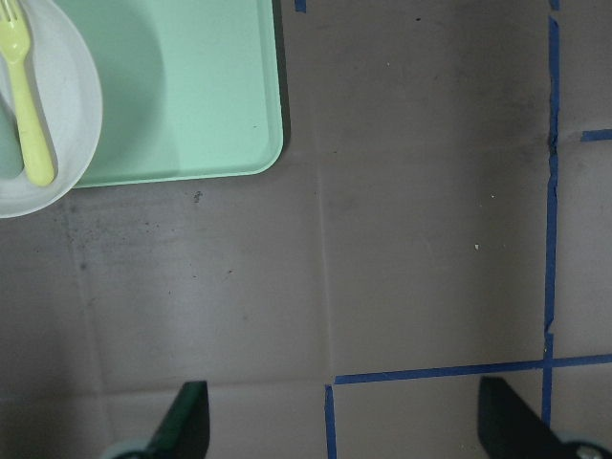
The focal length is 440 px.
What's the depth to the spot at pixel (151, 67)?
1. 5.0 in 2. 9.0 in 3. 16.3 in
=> 3
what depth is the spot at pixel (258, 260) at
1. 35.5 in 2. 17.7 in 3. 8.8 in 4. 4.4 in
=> 2
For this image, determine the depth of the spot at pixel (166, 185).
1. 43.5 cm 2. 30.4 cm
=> 1
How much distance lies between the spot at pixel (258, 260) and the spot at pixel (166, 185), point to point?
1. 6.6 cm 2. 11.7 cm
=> 2
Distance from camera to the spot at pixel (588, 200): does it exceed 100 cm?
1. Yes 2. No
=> 2
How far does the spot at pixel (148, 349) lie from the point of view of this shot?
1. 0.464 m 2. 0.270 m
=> 1
